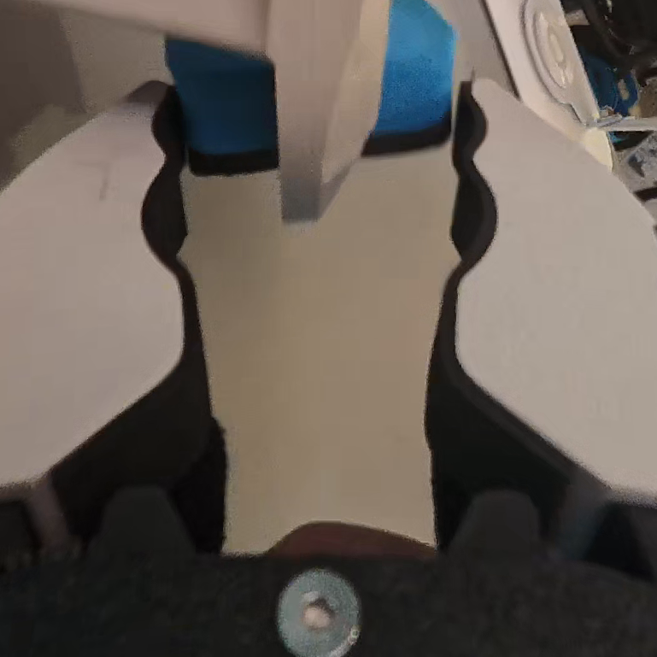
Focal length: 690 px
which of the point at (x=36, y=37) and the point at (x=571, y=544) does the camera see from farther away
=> The point at (x=36, y=37)
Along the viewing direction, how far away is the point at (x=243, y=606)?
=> 5.7 cm
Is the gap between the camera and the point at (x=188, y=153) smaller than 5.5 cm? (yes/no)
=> No
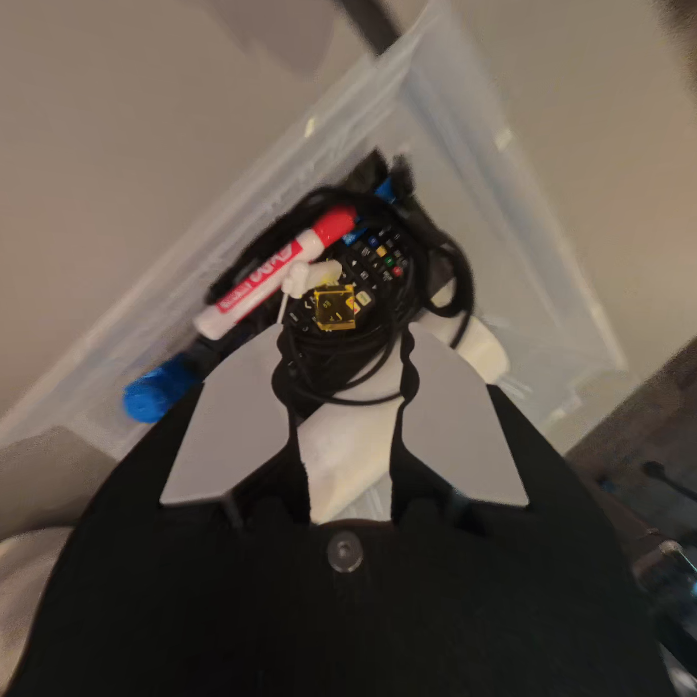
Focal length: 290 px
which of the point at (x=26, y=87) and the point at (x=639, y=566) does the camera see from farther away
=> The point at (x=639, y=566)
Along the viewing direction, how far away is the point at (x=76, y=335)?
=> 22.2 cm
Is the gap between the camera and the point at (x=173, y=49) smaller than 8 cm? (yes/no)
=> No
